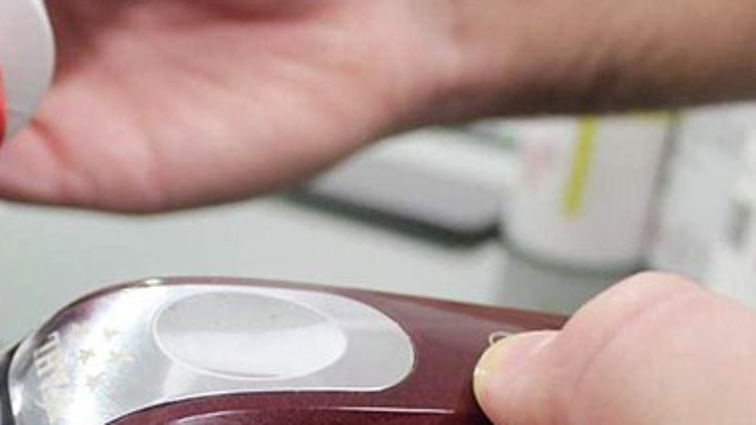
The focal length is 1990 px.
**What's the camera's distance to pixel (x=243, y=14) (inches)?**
It's roughly 19.5 inches from the lens.

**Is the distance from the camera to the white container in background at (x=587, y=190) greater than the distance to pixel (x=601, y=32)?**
Yes.

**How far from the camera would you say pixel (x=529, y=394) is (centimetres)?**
Depth: 31.2 centimetres.

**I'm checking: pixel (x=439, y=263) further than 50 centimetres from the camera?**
Yes.

